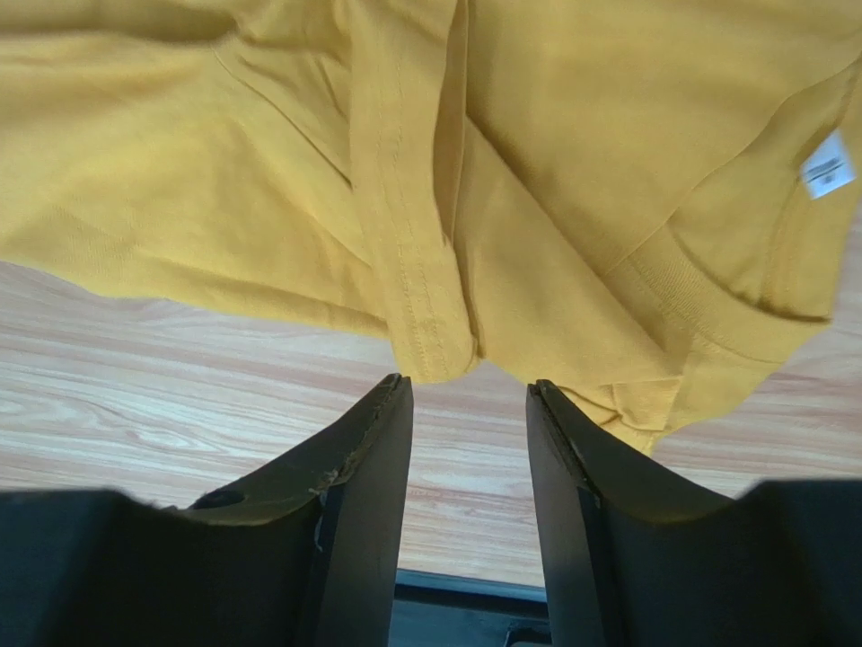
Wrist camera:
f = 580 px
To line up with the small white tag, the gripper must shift right.
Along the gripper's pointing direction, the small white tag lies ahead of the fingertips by 3.3 inches.
